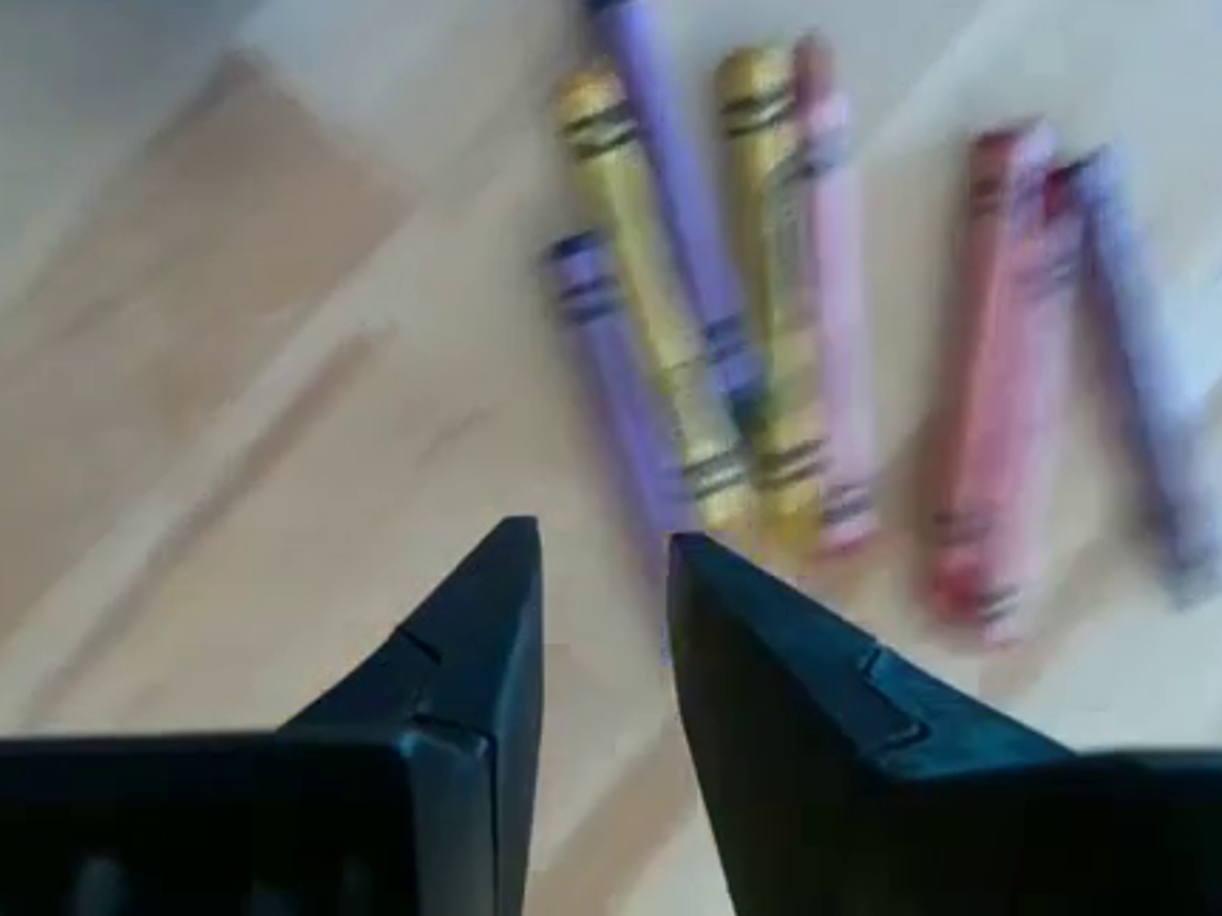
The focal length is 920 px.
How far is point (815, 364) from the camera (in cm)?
16.2
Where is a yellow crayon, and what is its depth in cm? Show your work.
Pixel: (591, 106)
Opposite edges: (580, 73), (728, 528)
Size in pixels = √((728 − 580)² + (528 − 73)²) = 478 px
Actual size ≈ 8.2 cm
Distance = focal length × actual size ÷ size in pixels = 920 × 8.2 ÷ 478 = 15.8 cm
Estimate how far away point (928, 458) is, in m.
0.172
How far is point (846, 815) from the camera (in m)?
0.061
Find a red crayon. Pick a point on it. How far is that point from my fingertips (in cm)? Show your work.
Where the fingertips would meet: at (628, 563), depth ≈ 10.9 cm
Red crayon: at (1013, 151), depth ≈ 16.5 cm
Forward = object depth − fingertip depth = 16.5 − 10.9 = 5.6 cm
Right of the fingertips ≈ 7.5 cm
Down from the fingertips ≈ -6.4 cm
Straight-line distance = √(forward² + right² + down²) = √(5.6² + 7.5² + (-6.4)²) = 11.3 cm
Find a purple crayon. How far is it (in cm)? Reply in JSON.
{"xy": [1158, 429], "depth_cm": 17.5}
